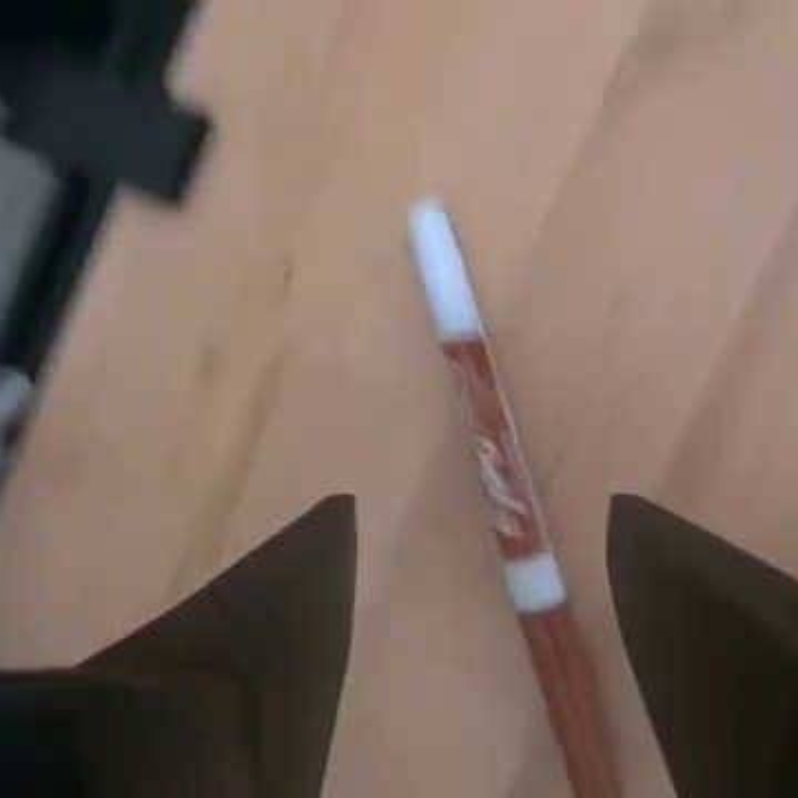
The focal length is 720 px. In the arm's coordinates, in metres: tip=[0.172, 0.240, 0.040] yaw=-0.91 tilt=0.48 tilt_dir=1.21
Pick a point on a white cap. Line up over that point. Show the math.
White cap: at (444, 271)
Going straight down, the gripper lands at: (531, 496)
Gap right in the picture: about -0.018 m
Gap up in the picture: about 0.050 m
Picture right, in the arm's axes = (cos(yaw), sin(yaw)) = (cos(-0.91), sin(-0.91)) = (0.614, -0.790)
Picture up, in the arm's axes = (-sin(yaw), cos(yaw)) = (0.790, 0.614)
Move = gap right * picture right + gap up * picture up = -0.018 * (0.614, -0.790) + 0.050 * (0.790, 0.614) = (0.028, 0.045) m
Goal = tip + move = (0.172, 0.240) + (0.028, 0.045) = (0.200, 0.285) m
Distance to move = sqrt(0.028^2 + 0.045^2) = 0.053 m
Lined up already (within 0.02 m)? 0.053 >= 0.02, so no
